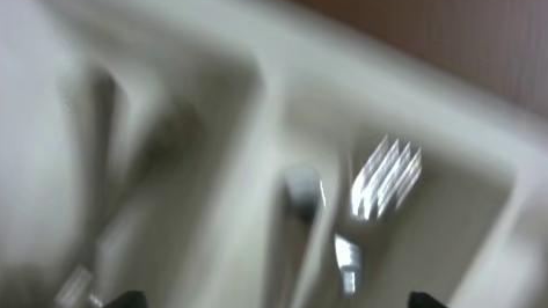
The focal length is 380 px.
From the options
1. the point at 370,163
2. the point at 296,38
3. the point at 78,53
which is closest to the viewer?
the point at 296,38

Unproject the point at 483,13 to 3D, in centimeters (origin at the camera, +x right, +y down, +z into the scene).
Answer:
(9.7, -6.5, 17.6)

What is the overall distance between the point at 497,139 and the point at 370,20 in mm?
78

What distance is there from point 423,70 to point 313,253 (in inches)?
4.13

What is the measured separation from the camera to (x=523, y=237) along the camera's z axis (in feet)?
0.626

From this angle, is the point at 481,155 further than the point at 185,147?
No

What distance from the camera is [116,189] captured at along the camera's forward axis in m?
0.183

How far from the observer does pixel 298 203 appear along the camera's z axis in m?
0.189

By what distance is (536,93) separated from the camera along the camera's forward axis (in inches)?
7.15

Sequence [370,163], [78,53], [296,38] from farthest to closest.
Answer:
[370,163]
[78,53]
[296,38]

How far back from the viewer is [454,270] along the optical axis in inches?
6.05

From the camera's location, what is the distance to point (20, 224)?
0.180 m

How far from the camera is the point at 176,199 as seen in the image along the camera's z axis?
186 millimetres

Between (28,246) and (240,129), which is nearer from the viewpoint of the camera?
(240,129)

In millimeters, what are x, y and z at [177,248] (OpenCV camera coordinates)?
(-49, 48, 190)

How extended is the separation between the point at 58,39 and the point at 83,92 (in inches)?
1.05

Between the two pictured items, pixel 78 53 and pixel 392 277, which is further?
pixel 392 277

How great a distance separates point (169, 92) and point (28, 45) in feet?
0.189

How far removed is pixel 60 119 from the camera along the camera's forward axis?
0.176 metres

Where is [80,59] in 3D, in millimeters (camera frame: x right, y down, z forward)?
(-85, -41, 166)

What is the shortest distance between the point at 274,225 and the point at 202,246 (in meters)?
0.038

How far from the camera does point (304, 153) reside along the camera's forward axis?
0.186 m

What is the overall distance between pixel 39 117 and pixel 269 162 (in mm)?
105
